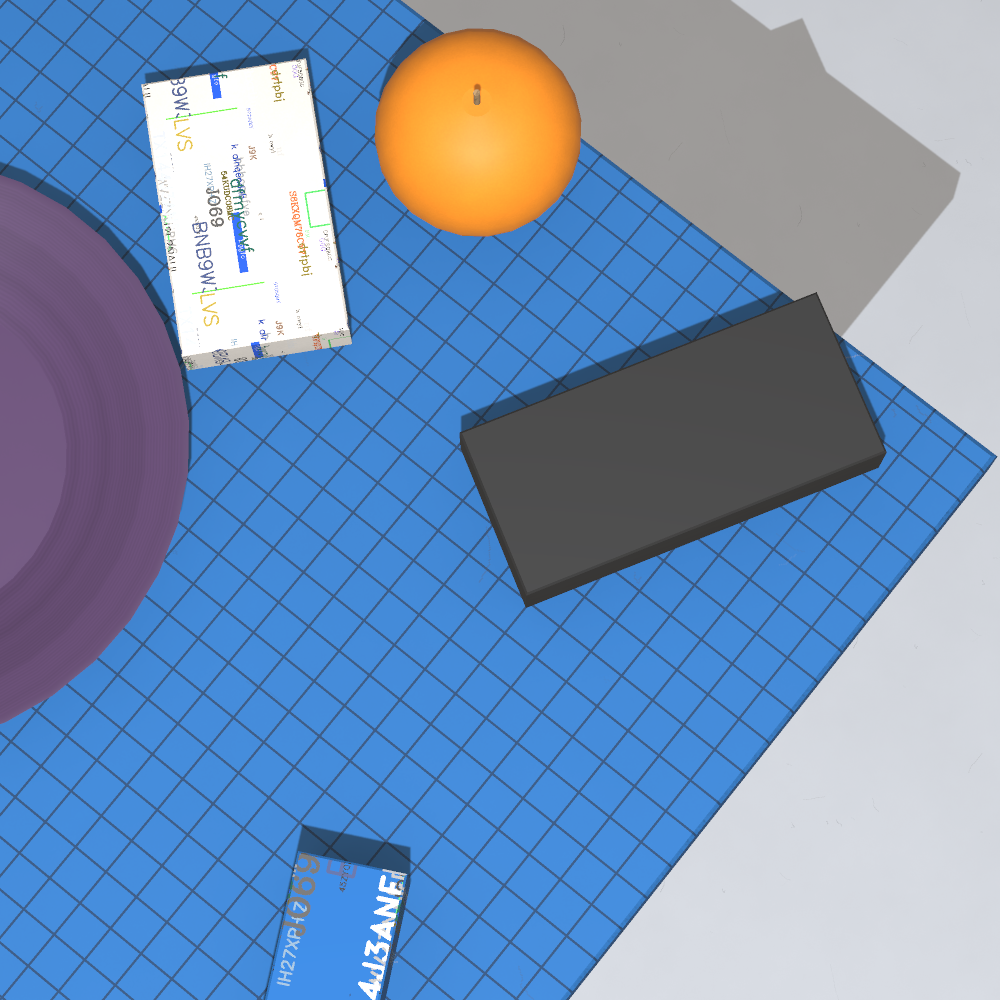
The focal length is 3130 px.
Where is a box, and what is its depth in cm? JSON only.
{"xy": [246, 214], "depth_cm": 117.5}
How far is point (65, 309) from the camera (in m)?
1.180
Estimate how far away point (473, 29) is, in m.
1.159
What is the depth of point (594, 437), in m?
1.152
